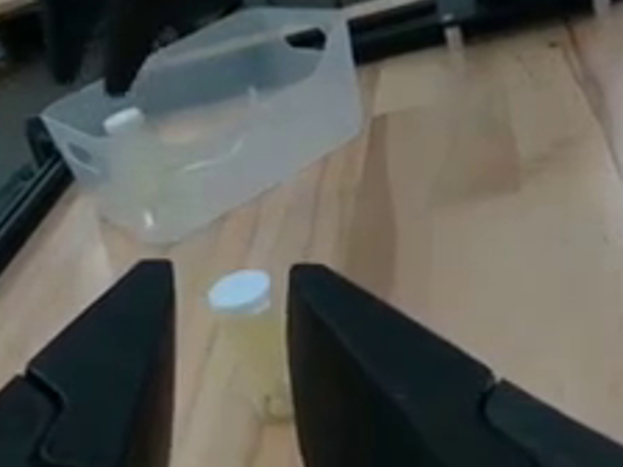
- Is the point at 418,357 less than 5.6 centimeters out from the lens?
(1) No
(2) Yes
- (1)
- Which is nearer in depth, the point at 223,98 or the point at 218,173?
(1) the point at 218,173
(2) the point at 223,98
- (1)
- For my depth test, please say which of the point at 262,251 and the point at 413,329 is the farther object.
(1) the point at 413,329
(2) the point at 262,251
- (2)
- Which has the larger depth value, the point at 315,201 or the point at 435,312?
(1) the point at 435,312
(2) the point at 315,201
- (2)
- Measure the point at 262,251 to the point at 223,98, straight line.
(1) 14 centimeters
(2) 22 centimeters
- (2)
- If I drew a straight line from the point at 435,312 to the point at 315,201, how long would it be?
(1) 15 centimeters
(2) 5 centimeters
(3) 8 centimeters
- (1)
